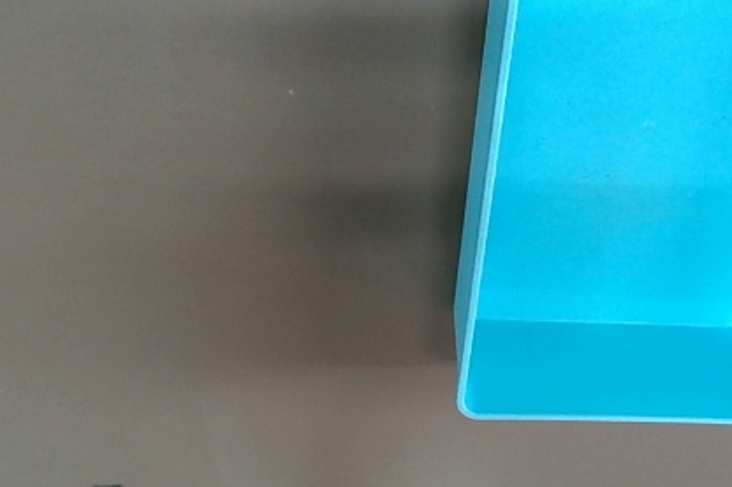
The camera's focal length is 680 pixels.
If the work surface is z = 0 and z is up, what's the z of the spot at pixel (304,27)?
0.0 cm.
